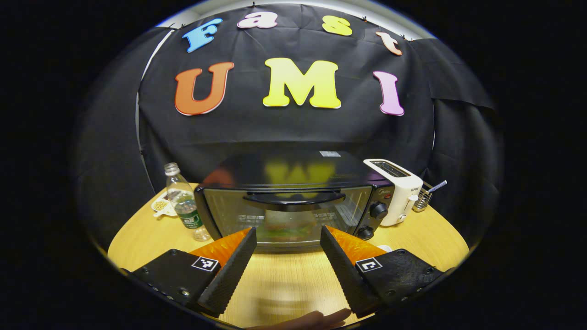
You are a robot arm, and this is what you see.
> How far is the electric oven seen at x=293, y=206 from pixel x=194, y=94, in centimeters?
68.6 centimeters
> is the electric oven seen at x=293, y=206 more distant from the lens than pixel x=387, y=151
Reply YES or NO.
NO
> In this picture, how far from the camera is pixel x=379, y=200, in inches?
7.9 inches
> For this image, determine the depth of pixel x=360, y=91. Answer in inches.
20.8 inches
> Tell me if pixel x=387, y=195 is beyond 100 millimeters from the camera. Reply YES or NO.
YES
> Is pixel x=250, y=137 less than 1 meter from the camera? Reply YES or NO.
YES
